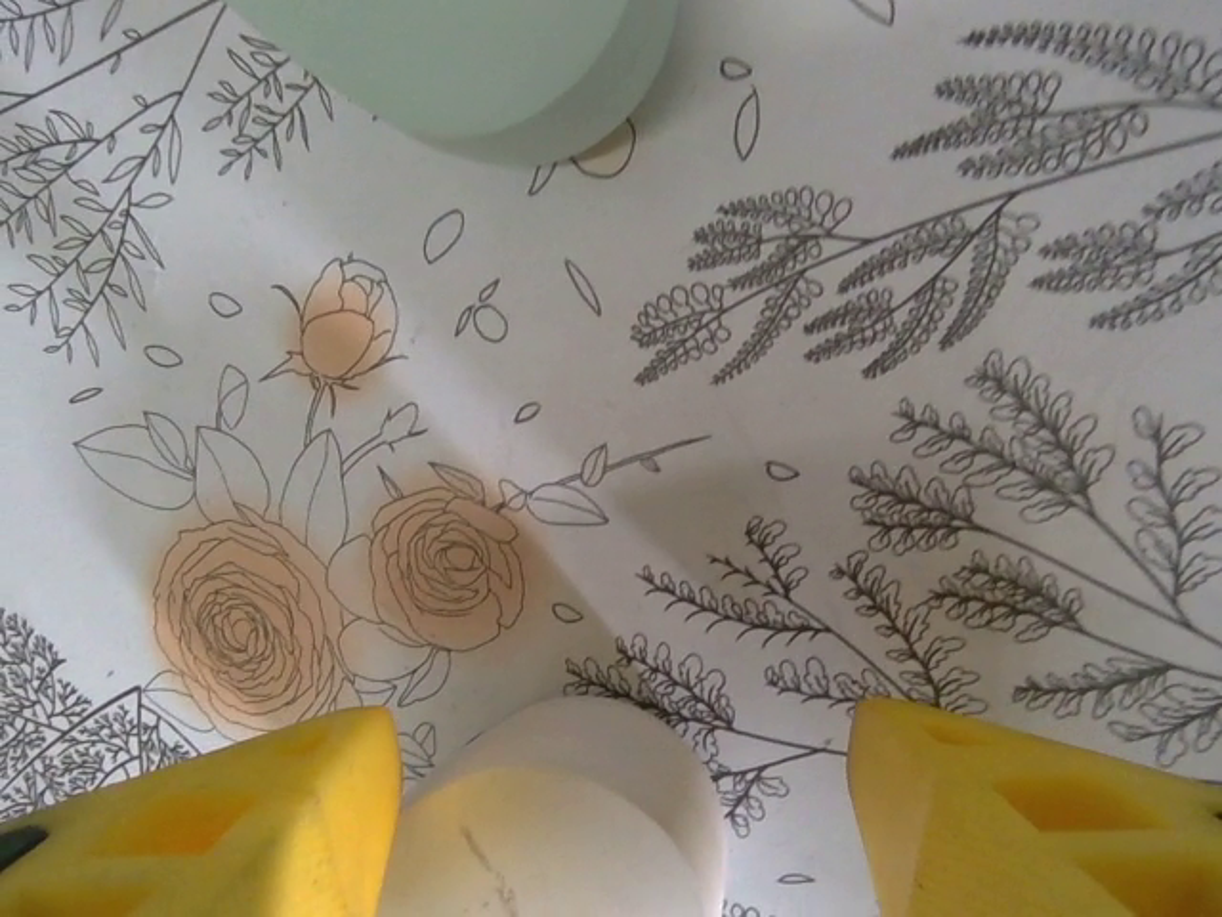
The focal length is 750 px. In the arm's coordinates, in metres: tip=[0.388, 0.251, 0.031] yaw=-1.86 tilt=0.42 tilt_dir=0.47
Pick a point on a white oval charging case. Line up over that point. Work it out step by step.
White oval charging case: at (554, 822)
Where the gripper would land: (626, 742)
Error right in the image ≈ -0.005 m
Error up in the image ≈ -0.005 m
Image right, in the arm's axes = (cos(yaw), sin(yaw)) = (cos(-1.86), sin(-1.86)) = (-0.285, -0.958)
Image up, in the arm's axes = (-sin(yaw), cos(yaw)) = (0.958, -0.285)
Move = error right × image right + error up × image up = -0.005 × (-0.285, -0.958) + (-0.005) × (0.958, -0.285) = (-0.003, 0.006) m
Target = tip + move = (0.388, 0.251) + (-0.003, 0.006) = (0.385, 0.257) m
Distance to move = √((-0.003)² + 0.006²) = 0.007 m
Lined up to begin with (within 0.02 m)? 0.007 < 0.02, so yes
